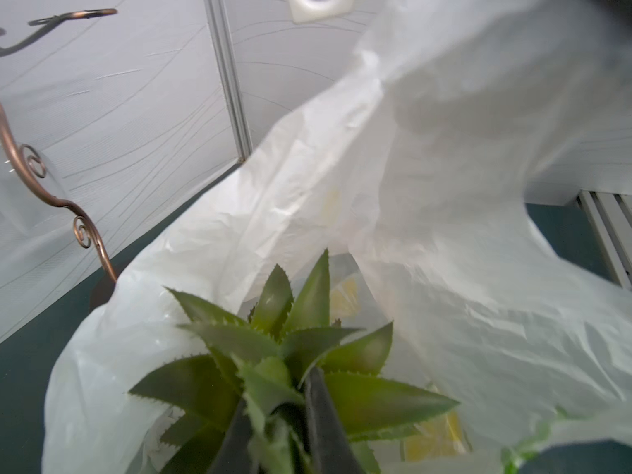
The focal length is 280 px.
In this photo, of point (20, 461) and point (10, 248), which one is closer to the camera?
point (20, 461)

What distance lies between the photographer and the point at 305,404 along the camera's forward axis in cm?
7.9

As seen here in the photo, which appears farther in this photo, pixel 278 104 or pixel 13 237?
pixel 278 104

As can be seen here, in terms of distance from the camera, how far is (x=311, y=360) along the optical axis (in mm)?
92

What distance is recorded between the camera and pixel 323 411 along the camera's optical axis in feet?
0.244

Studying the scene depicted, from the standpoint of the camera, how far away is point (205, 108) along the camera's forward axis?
62.1 cm

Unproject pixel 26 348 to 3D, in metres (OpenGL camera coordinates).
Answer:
(-0.401, -0.146, -0.345)

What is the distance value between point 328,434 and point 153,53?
0.634 metres

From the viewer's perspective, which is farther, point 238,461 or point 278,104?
point 278,104

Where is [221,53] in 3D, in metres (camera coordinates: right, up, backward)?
(-0.224, 0.405, -0.617)

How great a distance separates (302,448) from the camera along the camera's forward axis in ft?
0.237

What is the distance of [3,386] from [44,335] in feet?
0.216

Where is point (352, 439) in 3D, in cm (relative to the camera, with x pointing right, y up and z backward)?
(1.0, -5.5, -8.5)

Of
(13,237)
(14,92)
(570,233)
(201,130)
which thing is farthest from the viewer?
(201,130)

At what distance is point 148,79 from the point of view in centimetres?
48.3

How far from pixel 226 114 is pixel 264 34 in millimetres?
202

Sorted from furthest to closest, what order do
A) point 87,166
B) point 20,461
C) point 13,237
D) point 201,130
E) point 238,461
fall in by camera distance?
point 201,130 → point 87,166 → point 13,237 → point 20,461 → point 238,461

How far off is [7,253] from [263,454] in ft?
1.692

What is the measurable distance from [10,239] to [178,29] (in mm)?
459

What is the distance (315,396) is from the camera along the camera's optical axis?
0.260 ft

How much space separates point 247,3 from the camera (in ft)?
1.798

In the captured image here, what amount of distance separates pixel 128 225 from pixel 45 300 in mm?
170

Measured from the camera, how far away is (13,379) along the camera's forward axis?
12.45 inches
